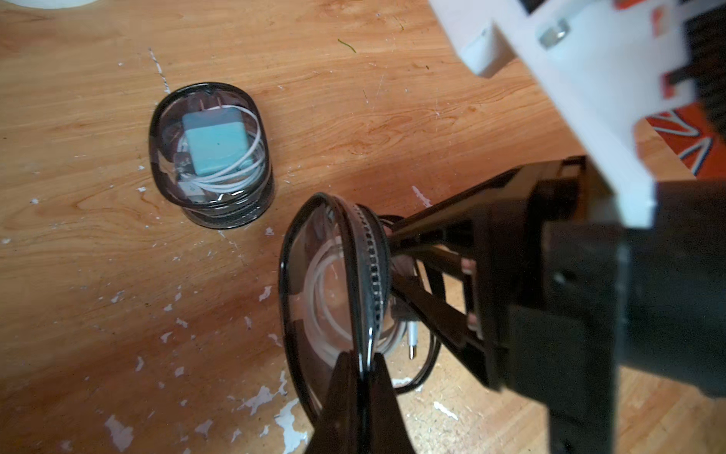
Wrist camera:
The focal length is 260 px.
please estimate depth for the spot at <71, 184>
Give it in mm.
192 millimetres.
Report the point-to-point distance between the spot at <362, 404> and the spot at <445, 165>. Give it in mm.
229 millimetres.
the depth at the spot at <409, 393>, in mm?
184 millimetres.
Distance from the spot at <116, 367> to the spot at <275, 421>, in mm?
101 millimetres.
